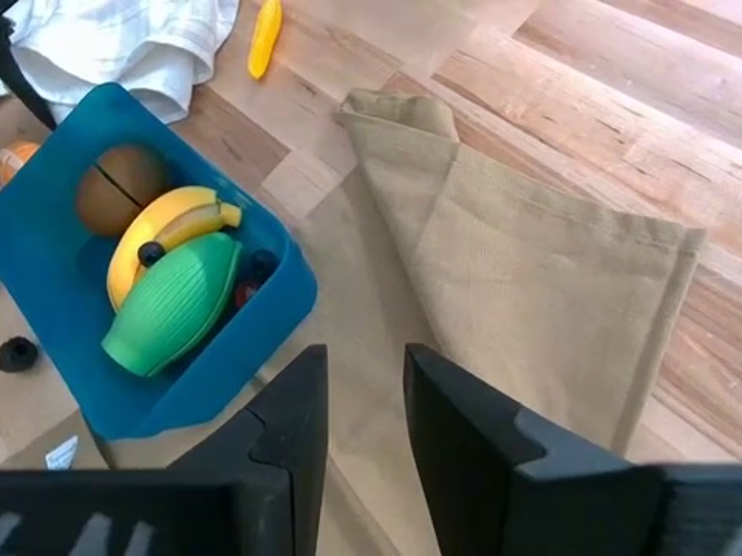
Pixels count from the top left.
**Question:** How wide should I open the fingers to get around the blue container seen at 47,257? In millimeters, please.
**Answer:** 128 millimeters

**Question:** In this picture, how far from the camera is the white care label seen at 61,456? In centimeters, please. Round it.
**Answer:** 30 centimeters

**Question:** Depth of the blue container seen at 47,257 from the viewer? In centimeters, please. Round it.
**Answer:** 32 centimeters

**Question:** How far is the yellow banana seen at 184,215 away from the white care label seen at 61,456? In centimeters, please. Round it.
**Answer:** 17 centimeters

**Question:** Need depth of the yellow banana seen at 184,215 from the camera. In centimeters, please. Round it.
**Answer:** 29 centimeters

